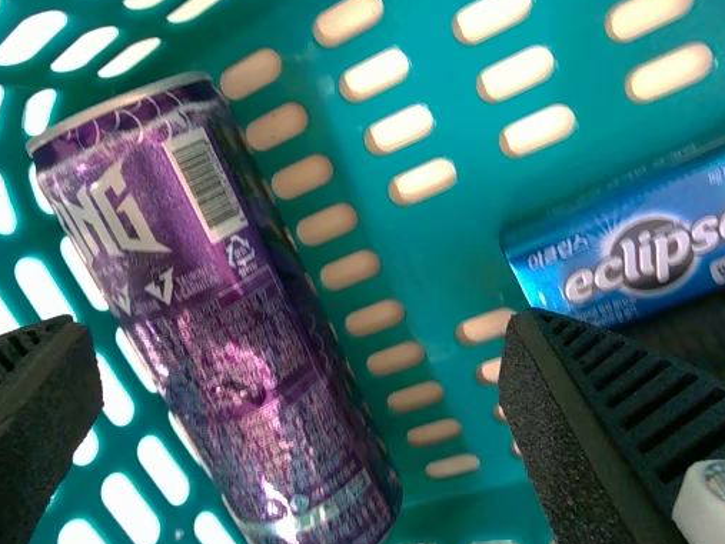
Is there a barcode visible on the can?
Yes, a barcode is visible on the can.
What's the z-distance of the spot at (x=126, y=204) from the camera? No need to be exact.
The distance from the camera to the spot at (x=126, y=204) comes out to 13 cm.
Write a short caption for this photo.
Purple can and blue Eclipse pack in a basket
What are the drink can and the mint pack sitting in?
a teal plastic basket
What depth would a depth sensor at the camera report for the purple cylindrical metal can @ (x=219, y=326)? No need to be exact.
The purple cylindrical metal can @ (x=219, y=326) lies at roughly 14 cm from the camera.
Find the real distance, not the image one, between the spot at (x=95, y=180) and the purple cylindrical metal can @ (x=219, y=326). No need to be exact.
The distance from the spot at (x=95, y=180) to the purple cylindrical metal can @ (x=219, y=326) is 5 cm.
